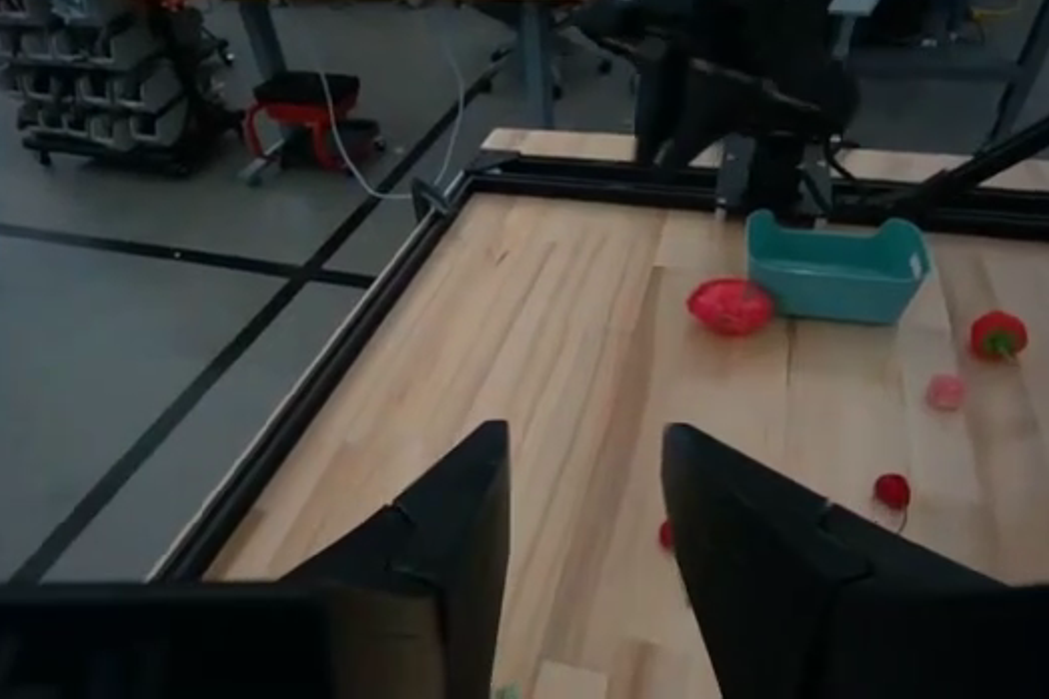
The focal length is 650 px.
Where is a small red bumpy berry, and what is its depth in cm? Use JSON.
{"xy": [889, 487], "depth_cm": 45.6}
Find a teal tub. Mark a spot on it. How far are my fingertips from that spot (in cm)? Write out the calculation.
Where the fingertips would meet: pixel (587, 458), depth ≈ 11.0 cm
Teal tub: pixel (839, 277), depth ≈ 58.0 cm
Forward = object depth − fingertip depth = 58.0 − 11.0 = 47.0 cm
Right of the fingertips ≈ 27.1 cm
Down from the fingertips ≈ -8.0 cm
Total distance = √(forward² + right² + down²) = √(47.0² + 27.1² + (-8.0)²) = 54.8 cm
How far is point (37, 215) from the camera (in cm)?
279.2
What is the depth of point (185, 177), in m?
2.967
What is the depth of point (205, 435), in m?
1.737
